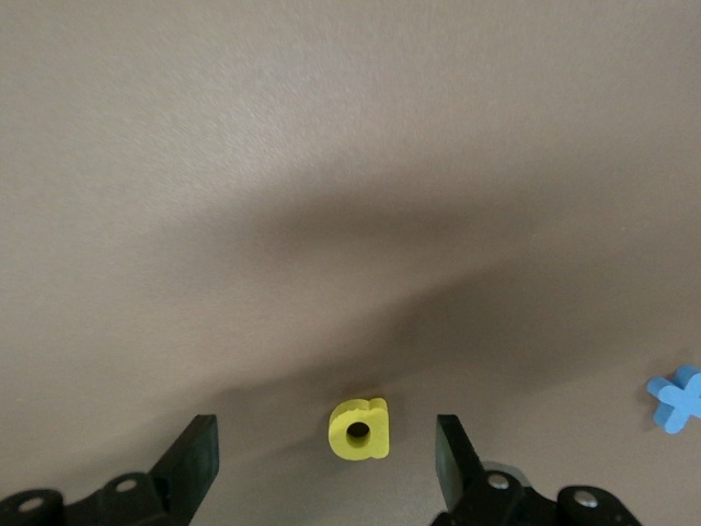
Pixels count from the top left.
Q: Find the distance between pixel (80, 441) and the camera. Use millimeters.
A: About 173 mm
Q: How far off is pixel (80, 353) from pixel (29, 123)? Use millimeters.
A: About 86 mm
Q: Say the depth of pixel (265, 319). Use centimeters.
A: About 16.6 cm
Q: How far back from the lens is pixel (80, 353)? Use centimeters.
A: About 16.4 cm
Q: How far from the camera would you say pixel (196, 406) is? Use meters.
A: About 0.172 m
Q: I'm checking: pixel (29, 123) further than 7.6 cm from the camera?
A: Yes
